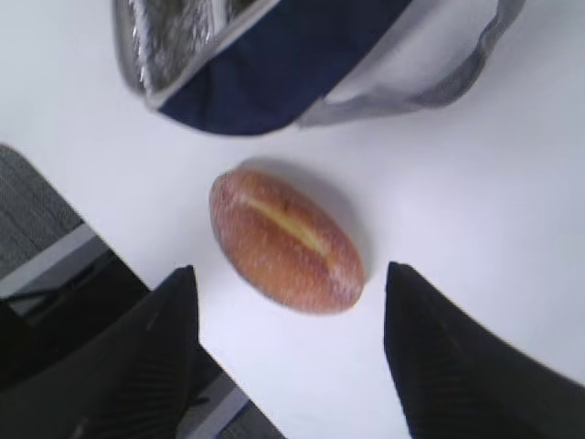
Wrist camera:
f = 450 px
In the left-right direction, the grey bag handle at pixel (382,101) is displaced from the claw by 2.5 in right.
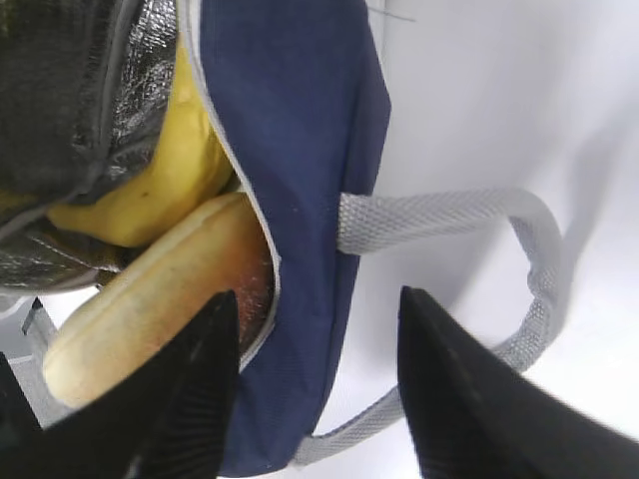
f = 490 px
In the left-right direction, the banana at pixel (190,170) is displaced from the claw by 2.3 in left.
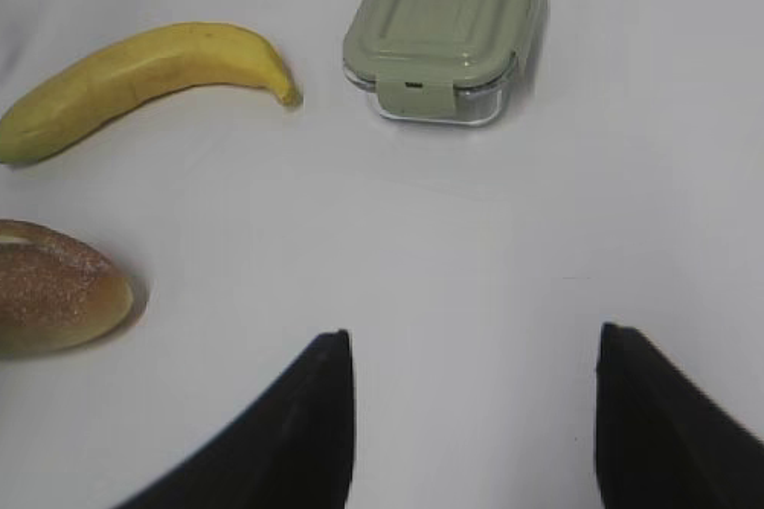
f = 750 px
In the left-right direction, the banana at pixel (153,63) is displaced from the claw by 7.8 in left.
